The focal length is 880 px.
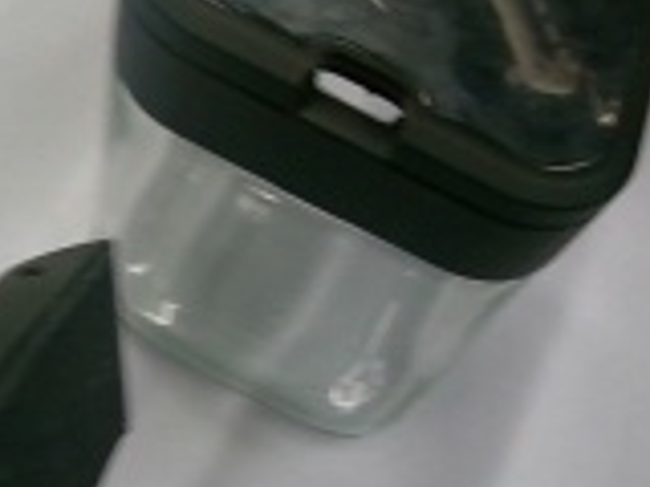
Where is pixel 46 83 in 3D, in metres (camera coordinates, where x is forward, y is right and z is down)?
(0.206, -0.064, -0.037)

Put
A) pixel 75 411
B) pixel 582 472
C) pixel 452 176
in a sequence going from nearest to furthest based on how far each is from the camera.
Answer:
pixel 75 411 → pixel 452 176 → pixel 582 472

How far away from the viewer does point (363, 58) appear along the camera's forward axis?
113 mm

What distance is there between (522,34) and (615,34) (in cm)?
1.6

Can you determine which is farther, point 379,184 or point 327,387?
point 327,387

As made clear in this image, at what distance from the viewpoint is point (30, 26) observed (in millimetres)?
214

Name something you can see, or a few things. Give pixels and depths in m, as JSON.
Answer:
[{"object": "jar", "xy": [367, 144], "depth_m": 0.110}]

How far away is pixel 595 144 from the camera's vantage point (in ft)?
0.388

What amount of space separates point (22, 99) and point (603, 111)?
0.439 feet

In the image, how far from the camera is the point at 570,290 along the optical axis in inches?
8.44

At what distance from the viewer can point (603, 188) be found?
0.116 metres

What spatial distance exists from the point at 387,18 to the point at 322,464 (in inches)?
3.59

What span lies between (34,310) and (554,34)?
8.3 cm

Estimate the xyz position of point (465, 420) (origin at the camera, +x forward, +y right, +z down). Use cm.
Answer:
(18.6, 3.0, 3.8)

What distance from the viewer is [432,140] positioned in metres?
0.110

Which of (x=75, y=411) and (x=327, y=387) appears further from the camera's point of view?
(x=327, y=387)

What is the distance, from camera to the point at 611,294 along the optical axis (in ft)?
0.712

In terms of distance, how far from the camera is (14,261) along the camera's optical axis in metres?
0.179
